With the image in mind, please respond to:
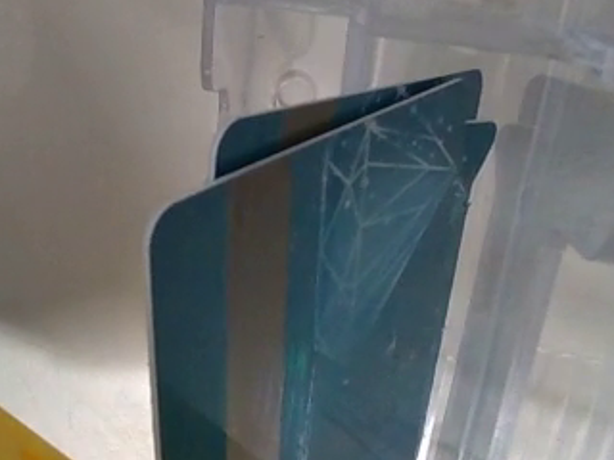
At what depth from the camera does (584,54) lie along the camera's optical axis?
0.121 metres

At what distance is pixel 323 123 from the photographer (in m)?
0.076

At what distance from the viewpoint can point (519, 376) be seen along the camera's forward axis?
0.460 feet

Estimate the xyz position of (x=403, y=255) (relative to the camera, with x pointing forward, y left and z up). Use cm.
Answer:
(9.6, -1.2, -0.3)

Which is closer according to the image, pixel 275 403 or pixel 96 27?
pixel 275 403

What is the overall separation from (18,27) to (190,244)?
0.337 ft

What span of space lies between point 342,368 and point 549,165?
2.25 inches

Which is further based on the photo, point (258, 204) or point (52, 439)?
point (52, 439)

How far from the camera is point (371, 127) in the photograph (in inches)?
3.20

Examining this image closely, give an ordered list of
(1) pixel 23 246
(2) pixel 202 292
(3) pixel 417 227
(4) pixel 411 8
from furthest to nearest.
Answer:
1. (1) pixel 23 246
2. (4) pixel 411 8
3. (3) pixel 417 227
4. (2) pixel 202 292

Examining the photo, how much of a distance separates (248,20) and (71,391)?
95 millimetres

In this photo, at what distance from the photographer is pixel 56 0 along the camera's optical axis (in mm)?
140

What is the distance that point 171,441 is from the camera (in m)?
0.066

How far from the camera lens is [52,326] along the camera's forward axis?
0.543ft

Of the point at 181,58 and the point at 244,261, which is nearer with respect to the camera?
the point at 244,261

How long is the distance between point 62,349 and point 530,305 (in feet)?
0.330

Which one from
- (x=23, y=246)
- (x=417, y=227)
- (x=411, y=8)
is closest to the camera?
(x=417, y=227)

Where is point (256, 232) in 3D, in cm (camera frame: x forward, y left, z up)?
(6.9, 0.5, 0.0)

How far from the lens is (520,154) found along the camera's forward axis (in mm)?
128

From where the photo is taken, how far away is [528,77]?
12.4 cm

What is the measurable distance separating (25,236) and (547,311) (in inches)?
4.18

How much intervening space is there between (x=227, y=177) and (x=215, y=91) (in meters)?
0.077

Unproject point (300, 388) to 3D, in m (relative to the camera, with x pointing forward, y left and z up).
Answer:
(0.083, 0.001, -0.017)
